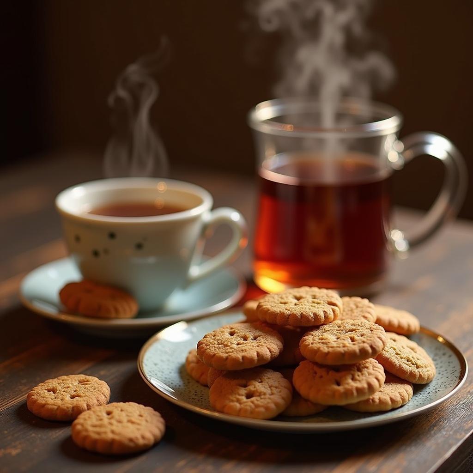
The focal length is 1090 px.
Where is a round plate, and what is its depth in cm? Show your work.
Position in the image: (197, 397)
Edge pixels: (140, 368), (454, 392)
Span in pixels = √((454 − 140)² + (392 − 368)²) = 315 px
Actual span ≈ 17.6 cm
Distance from the camera = focal length × actual span ÷ span in pixels = 1090 × 17.6 ÷ 315 = 60.9 cm
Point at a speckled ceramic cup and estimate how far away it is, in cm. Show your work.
Position in the image: (145, 237)
Edge pixels: (63, 227), (244, 245)
Span in pixels = √((244 − 63)² + (245 − 227)²) = 182 px
Actual span ≈ 12.3 cm
Distance from the camera = focal length × actual span ÷ span in pixels = 1090 × 12.3 ÷ 182 = 73.7 cm
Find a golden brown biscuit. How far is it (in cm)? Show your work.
Position in the image: (118, 428)
Edge pixels: (72, 432), (164, 425)
Span in pixels = √((164 − 72)² + (432 − 425)²) = 92 px
Actual span ≈ 4.7 cm
Distance from the camera = focal length × actual span ÷ span in pixels = 1090 × 4.7 ÷ 92 = 55.7 cm
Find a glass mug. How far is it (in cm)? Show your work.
Position in the image: (337, 194)
Edge pixels: (254, 272), (430, 132)
Span in pixels = √((430 − 254)² + (272 − 132)²) = 225 px
Actual span ≈ 16.0 cm
Distance from the camera = focal length × actual span ÷ span in pixels = 1090 × 16.0 ÷ 225 = 77.5 cm
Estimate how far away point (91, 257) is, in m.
0.72
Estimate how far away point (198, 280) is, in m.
0.77
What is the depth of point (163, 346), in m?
0.65
